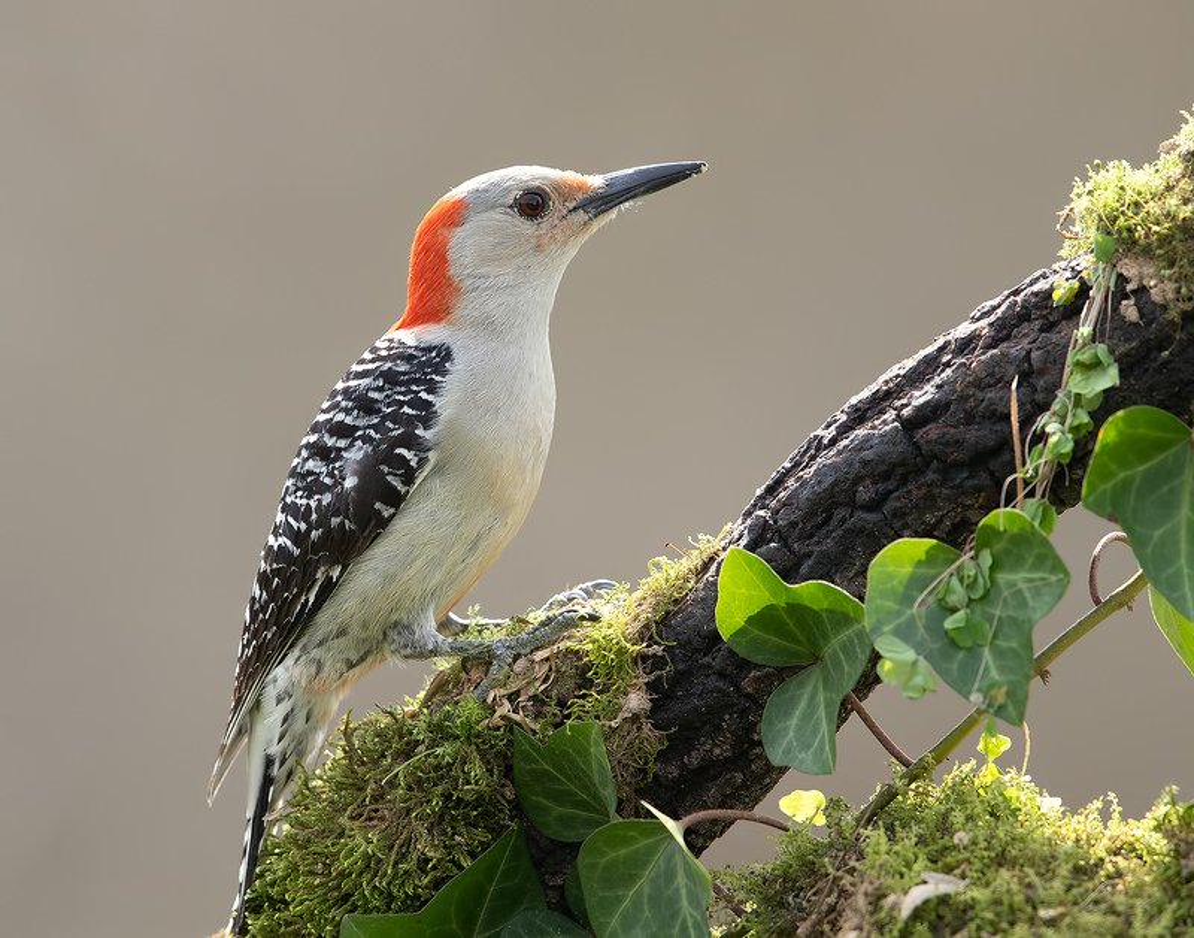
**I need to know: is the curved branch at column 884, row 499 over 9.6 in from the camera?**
yes

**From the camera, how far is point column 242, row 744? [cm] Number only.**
60.0

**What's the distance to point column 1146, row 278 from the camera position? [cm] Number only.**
40.6

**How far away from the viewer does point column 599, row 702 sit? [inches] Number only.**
18.2

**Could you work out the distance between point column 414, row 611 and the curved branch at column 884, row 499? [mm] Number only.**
187

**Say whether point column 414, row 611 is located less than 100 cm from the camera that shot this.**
yes

